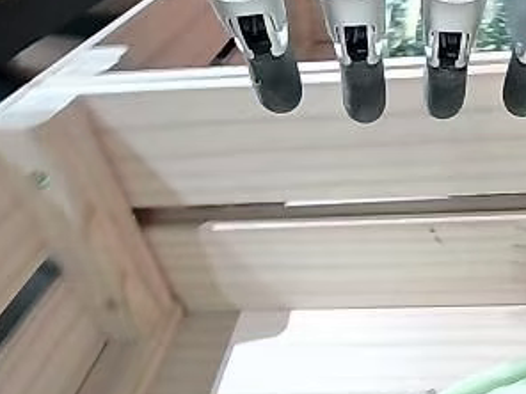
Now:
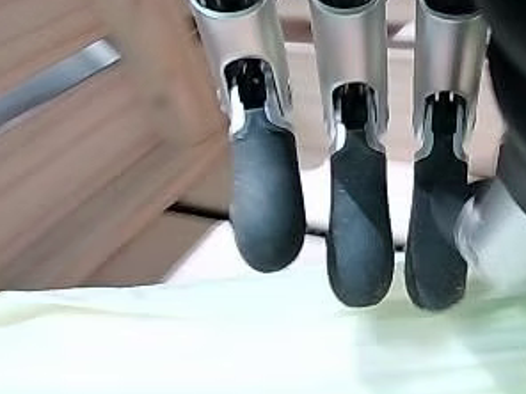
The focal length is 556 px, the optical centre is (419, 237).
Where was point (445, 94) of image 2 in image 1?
moved
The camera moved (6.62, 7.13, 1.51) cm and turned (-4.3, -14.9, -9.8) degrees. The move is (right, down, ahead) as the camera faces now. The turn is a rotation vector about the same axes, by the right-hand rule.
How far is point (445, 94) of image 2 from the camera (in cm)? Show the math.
Match in image 1: it moved, so can't triangulate
Depth ~ 13.9 cm
